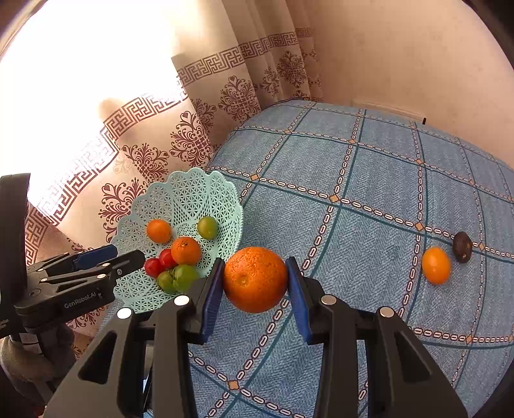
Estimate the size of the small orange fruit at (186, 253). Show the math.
Physical size: about 3.4 cm
Opposite edges: (186, 236), (186, 264)
Apparent size = 264 - 236 = 28 px
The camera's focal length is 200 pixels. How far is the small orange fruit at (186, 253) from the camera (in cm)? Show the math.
Depth = focal length * physical size / apparent size = 200 * 3.4 / 28 = 24.3 cm
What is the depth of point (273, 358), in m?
0.160
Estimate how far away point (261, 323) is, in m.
0.186
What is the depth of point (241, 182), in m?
0.310
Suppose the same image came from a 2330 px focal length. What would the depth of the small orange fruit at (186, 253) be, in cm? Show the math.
Depth = focal length * physical size / apparent size = 2330 * 3.4 / 28 = 282.9 cm
